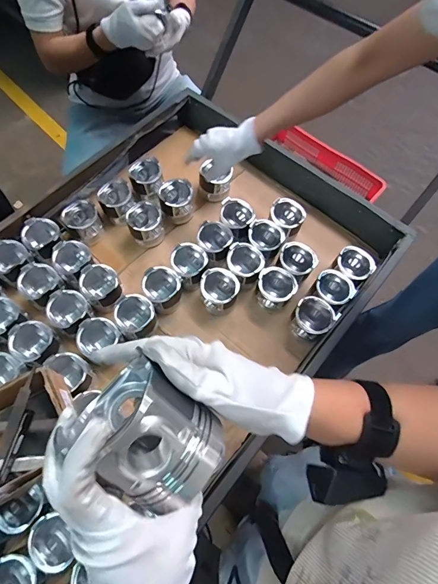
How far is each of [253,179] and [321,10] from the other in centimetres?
43.2

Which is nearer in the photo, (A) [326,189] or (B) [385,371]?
(A) [326,189]

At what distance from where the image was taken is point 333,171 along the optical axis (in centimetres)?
191.6

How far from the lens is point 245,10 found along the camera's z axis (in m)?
0.973

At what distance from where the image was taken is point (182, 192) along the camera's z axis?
916mm

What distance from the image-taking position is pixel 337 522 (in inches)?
13.44

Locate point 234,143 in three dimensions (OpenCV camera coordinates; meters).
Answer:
(0.030, -0.283, 0.691)

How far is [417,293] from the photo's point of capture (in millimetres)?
820

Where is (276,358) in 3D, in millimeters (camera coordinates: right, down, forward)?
(128, 148, 810)

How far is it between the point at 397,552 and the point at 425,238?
1.993 metres

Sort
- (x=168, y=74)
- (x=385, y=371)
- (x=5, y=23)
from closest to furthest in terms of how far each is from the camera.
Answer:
(x=168, y=74)
(x=385, y=371)
(x=5, y=23)

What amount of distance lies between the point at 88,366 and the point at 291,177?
2.335 feet

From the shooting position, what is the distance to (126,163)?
1.219m

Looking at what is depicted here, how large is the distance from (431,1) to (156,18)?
1.892 feet

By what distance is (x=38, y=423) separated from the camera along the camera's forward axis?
1.920 feet

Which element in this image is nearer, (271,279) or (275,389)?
(275,389)

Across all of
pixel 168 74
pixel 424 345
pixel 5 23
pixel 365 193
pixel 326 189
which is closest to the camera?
pixel 326 189

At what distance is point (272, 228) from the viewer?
874 mm

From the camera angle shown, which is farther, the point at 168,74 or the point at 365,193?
the point at 365,193

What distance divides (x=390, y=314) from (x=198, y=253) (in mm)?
528

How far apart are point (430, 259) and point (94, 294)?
1.856 m

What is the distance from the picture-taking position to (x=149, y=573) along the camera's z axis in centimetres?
21.9

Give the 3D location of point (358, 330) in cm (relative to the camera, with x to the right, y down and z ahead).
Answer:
(42.5, 11.8, 109.8)
